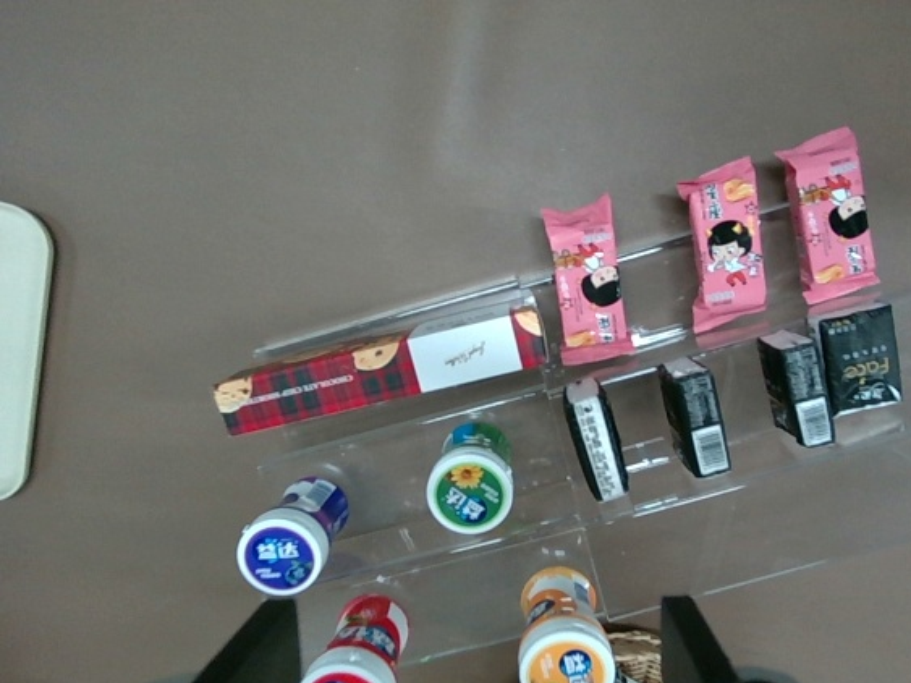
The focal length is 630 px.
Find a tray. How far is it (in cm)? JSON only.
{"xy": [16, 347], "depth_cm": 53.7}
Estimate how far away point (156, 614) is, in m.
0.590
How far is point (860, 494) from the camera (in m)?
0.574
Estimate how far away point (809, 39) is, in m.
0.495
